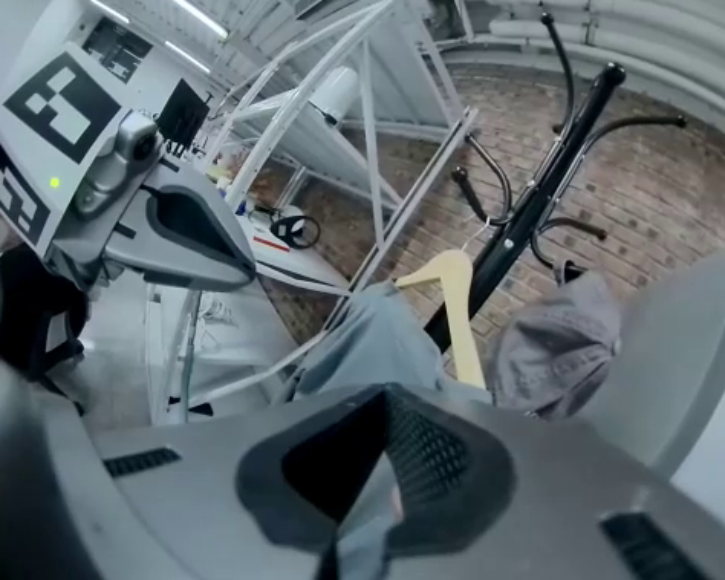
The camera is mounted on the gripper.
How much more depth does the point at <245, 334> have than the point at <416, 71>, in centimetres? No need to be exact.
about 36 cm

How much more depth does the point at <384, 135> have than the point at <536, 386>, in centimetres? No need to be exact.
about 98 cm

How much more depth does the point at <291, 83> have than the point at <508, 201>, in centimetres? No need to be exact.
about 76 cm

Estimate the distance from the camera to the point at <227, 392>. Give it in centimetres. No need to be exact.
about 81 cm

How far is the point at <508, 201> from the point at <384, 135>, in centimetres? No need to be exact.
about 118 cm

